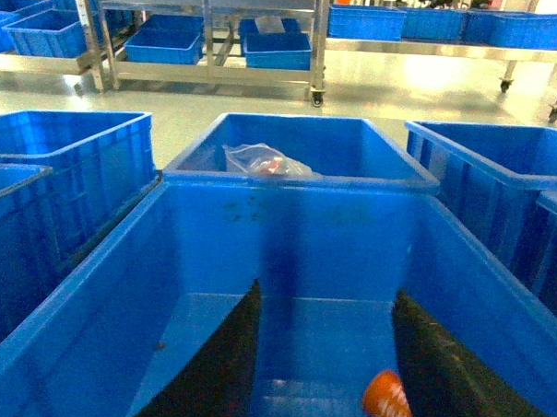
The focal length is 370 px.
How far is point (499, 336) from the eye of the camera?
26.6cm

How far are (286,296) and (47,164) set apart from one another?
372 millimetres

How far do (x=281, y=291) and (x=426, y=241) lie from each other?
19.3cm

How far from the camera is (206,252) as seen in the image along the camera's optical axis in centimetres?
47.0

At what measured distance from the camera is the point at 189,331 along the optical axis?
42.7 centimetres

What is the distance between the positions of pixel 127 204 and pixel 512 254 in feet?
2.234

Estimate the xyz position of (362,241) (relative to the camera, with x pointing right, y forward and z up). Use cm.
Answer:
(10.5, 46.2, -4.2)

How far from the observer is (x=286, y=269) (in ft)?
1.569

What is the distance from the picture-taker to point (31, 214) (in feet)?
1.460

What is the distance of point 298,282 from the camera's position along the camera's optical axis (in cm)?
48.5

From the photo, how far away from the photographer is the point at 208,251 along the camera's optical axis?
1.540ft

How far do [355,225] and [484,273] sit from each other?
0.581 feet

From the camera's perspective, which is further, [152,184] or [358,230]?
[152,184]

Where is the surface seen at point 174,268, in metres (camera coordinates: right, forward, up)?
(-0.128, 0.457, -0.074)

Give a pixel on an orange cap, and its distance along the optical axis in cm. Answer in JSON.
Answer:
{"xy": [386, 400], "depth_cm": 31.5}

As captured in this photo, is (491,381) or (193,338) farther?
(193,338)

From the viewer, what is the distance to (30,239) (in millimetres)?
444

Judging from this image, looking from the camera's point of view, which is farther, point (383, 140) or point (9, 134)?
point (9, 134)
